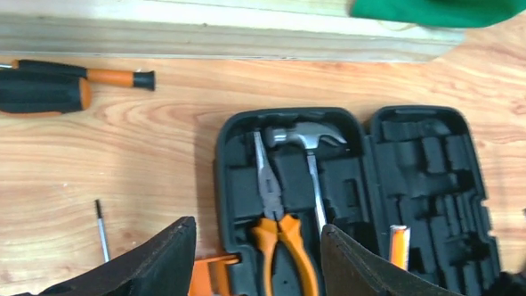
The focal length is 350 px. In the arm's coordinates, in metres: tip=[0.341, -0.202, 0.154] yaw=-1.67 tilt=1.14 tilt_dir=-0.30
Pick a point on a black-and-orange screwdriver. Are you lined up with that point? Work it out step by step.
Black-and-orange screwdriver: at (31, 90)
Spot straight below the gripper: (188, 245)
Gap right in the image ≈ -0.114 m
Gap up in the image ≈ 0.090 m
Image right, in the arm's axes = (cos(yaw), sin(yaw)) = (cos(-1.67), sin(-1.67)) = (-0.099, -0.995)
Image up, in the arm's axes = (-sin(yaw), cos(yaw)) = (0.995, -0.099)
Move = gap right × image right + gap up × image up = -0.114 × (-0.099, -0.995) + 0.090 × (0.995, -0.099) = (0.101, 0.105) m
Goal = tip + move = (0.341, -0.202) + (0.101, 0.105) = (0.442, -0.097) m
Distance to move = √(0.101² + 0.105²) = 0.146 m
Lined up (within 0.02 m)? 0.146 ≥ 0.02, so no
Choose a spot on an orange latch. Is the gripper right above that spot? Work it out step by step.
Orange latch: at (212, 282)
Spot straight below the gripper: (188, 245)
Gap right in the image ≈ 0.020 m
Gap up in the image ≈ -0.027 m
Image right, in the arm's axes = (cos(yaw), sin(yaw)) = (cos(-1.67), sin(-1.67)) = (-0.099, -0.995)
Image up, in the arm's axes = (-sin(yaw), cos(yaw)) = (0.995, -0.099)
Move = gap right × image right + gap up × image up = 0.020 × (-0.099, -0.995) + (-0.027) × (0.995, -0.099) = (-0.029, -0.017) m
Goal = tip + move = (0.341, -0.202) + (-0.029, -0.017) = (0.312, -0.219) m
Distance to move = √((-0.029)² + (-0.017)²) = 0.034 m
Lined up (within 0.02 m)? 0.034 ≥ 0.02, so no
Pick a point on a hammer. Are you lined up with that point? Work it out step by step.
Hammer: at (307, 139)
Spot straight below the gripper: (188, 245)
Gap right in the image ≈ 0.089 m
Gap up in the image ≈ 0.092 m
Image right, in the arm's axes = (cos(yaw), sin(yaw)) = (cos(-1.67), sin(-1.67)) = (-0.099, -0.995)
Image up, in the arm's axes = (-sin(yaw), cos(yaw)) = (0.995, -0.099)
Move = gap right × image right + gap up × image up = 0.089 × (-0.099, -0.995) + 0.092 × (0.995, -0.099) = (0.083, -0.098) m
Goal = tip + move = (0.341, -0.202) + (0.083, -0.098) = (0.424, -0.300) m
Distance to move = √(0.083² + (-0.098)²) = 0.128 m
Lined up (within 0.02 m)? 0.128 ≥ 0.02, so no
